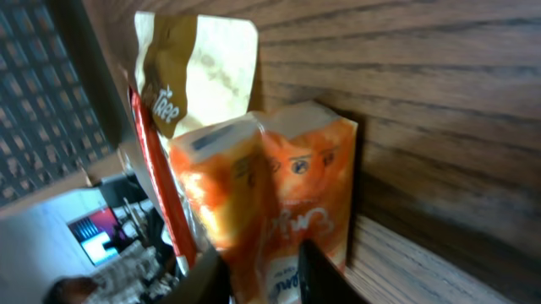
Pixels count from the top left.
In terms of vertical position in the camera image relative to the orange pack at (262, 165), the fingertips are further down.
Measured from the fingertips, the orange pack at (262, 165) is 3.8 centimeters away.
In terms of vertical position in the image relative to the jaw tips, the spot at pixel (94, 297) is further down.
